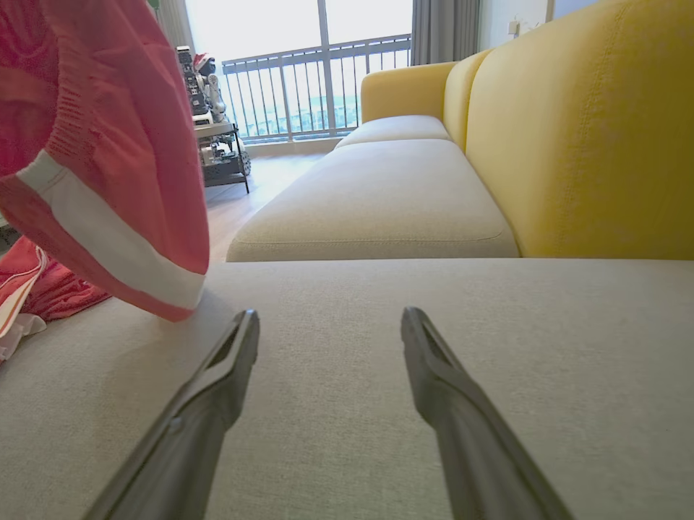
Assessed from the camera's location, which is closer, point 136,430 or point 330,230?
point 136,430

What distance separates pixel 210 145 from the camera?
3021mm

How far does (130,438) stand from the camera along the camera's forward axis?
0.232 meters

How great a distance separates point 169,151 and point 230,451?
0.212m

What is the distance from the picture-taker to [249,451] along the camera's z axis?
21.8 cm

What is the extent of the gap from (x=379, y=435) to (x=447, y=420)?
16.6cm

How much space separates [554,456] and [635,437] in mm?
53

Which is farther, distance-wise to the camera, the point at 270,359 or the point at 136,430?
the point at 270,359

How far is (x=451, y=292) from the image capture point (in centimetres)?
36.9

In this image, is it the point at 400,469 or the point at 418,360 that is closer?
the point at 418,360

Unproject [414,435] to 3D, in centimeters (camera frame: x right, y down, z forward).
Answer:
(4.3, 11.1, 22.0)

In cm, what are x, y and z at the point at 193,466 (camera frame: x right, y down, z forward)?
(-2.9, 3.9, 6.2)

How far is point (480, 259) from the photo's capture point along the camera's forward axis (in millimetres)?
455

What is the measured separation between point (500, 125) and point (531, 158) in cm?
31.2

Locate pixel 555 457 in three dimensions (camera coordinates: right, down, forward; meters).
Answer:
(0.121, 0.114, 0.202)

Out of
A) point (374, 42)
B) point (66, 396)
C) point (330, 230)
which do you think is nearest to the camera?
point (66, 396)

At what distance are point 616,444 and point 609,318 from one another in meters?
0.143

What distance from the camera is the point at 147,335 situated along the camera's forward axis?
341mm

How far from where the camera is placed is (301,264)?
48.2cm

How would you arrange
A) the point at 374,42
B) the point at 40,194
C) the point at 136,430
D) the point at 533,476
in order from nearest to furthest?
the point at 533,476 < the point at 40,194 < the point at 136,430 < the point at 374,42

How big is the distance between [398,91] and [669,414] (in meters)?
2.888

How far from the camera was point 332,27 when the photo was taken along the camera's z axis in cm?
373.0

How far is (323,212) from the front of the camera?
2.437ft
